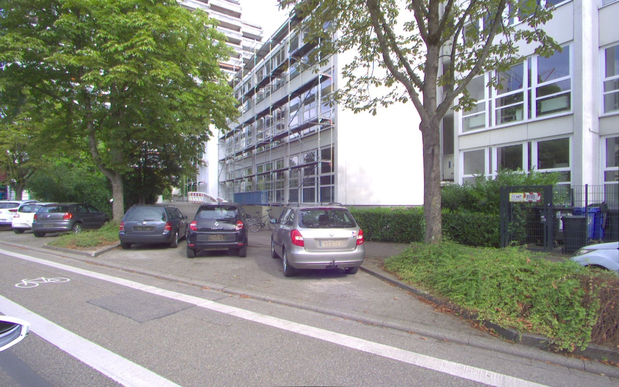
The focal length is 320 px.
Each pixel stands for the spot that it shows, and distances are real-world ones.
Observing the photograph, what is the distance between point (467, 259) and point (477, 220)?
541cm

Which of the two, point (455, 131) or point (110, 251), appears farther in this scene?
point (455, 131)

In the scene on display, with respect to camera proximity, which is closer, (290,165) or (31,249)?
(31,249)

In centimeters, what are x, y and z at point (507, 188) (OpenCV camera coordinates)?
(678, -36, 1088)

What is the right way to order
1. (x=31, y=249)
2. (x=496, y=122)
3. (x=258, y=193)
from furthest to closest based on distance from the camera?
(x=258, y=193), (x=496, y=122), (x=31, y=249)

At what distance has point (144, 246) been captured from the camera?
1085 cm

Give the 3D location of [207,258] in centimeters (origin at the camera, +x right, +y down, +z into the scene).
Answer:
(-290, 159, 891)

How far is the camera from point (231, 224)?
893 cm

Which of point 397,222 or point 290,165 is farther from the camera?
point 290,165

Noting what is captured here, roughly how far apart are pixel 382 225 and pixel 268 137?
13418 mm

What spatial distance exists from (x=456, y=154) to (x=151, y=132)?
51.3 ft

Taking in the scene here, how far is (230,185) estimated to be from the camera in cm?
3117

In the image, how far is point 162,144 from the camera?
1861 centimetres

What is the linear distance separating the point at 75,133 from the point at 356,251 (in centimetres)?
1691

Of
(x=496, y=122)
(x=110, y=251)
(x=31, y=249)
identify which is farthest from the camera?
(x=496, y=122)

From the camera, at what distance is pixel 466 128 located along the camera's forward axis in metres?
17.6

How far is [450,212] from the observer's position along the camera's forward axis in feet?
35.9

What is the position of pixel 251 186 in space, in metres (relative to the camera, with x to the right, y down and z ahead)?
(-4.97, -1.08, 27.12)

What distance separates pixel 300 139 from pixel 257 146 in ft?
17.0

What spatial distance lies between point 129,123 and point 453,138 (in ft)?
64.2

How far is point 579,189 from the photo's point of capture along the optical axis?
42.1ft

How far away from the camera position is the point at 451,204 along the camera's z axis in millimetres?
11400

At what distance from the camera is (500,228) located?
989 centimetres
